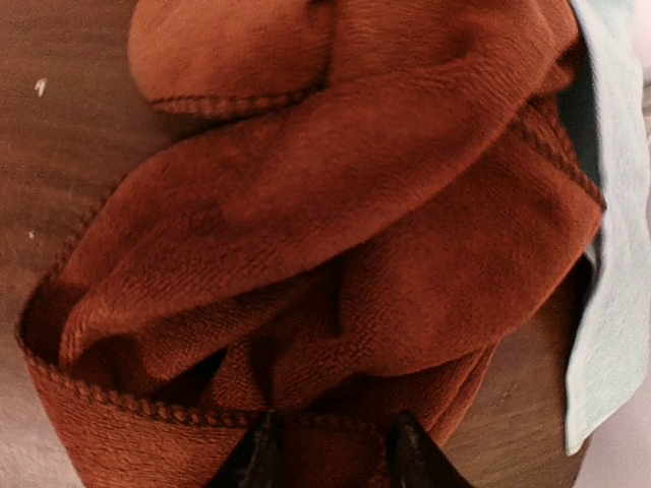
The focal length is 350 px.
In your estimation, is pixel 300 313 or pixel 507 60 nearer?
pixel 507 60

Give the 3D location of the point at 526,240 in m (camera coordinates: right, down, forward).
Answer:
(0.054, 0.000, 0.085)

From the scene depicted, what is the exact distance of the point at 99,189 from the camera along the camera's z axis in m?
0.093

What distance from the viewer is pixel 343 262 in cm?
9.1

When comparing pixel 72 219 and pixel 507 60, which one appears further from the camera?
pixel 72 219

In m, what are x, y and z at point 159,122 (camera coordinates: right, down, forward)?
(-0.056, -0.039, 0.099)

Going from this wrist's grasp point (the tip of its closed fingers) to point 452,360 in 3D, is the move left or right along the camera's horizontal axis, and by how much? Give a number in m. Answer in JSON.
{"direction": "right", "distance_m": 0.034}

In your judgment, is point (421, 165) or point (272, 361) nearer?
point (421, 165)

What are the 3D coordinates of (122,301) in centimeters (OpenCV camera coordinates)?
(-5.0, 1.4, 7.2)

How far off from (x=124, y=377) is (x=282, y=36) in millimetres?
98

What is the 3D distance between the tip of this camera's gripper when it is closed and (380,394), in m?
0.016

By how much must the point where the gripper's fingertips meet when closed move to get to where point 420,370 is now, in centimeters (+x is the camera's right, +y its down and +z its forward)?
(2.4, -1.7, 0.1)

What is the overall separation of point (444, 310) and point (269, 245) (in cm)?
4.8

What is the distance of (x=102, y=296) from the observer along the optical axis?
0.072 m

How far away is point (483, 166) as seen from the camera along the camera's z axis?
81 millimetres

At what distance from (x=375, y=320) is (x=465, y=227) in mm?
34

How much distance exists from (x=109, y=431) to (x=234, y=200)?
0.240 ft

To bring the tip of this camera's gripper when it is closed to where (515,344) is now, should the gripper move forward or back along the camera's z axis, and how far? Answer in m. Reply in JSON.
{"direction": "forward", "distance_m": 0.048}

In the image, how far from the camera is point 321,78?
7.1 centimetres

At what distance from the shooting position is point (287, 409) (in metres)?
0.086

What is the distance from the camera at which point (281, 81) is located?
7.0 centimetres

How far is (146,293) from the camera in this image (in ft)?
0.243

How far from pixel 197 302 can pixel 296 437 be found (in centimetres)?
4.2

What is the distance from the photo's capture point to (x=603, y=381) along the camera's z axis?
15.2 centimetres
